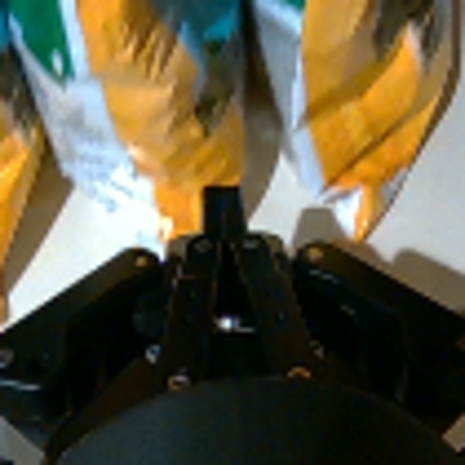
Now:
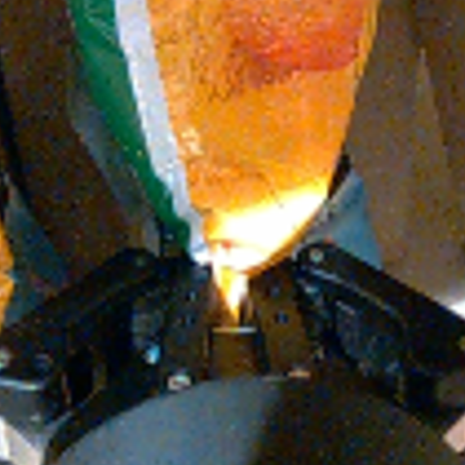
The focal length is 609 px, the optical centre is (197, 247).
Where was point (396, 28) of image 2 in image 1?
out of view
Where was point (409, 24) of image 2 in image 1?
out of view
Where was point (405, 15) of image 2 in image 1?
out of view
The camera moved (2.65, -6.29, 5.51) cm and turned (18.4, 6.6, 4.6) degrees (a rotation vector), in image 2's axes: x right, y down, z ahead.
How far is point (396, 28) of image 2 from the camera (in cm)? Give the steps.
In image 1: out of view, so can't triangulate
Depth by eye ~ 28.7 cm
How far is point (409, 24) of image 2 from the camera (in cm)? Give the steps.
In image 1: out of view, so can't triangulate
Depth by eye ~ 28.8 cm
